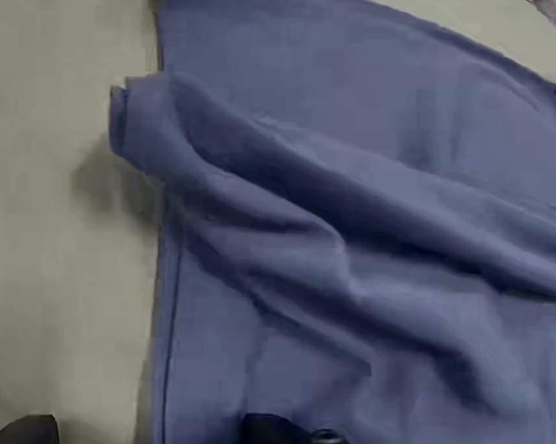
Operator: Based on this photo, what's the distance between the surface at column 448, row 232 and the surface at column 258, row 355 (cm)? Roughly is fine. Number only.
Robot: 11
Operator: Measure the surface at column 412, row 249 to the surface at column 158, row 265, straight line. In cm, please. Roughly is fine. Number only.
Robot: 12
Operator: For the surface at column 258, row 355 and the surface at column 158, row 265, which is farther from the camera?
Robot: surface at column 258, row 355
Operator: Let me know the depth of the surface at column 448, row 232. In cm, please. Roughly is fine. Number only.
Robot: 18
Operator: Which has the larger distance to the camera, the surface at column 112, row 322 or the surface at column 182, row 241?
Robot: surface at column 182, row 241
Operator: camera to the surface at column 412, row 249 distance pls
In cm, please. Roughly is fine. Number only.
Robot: 18
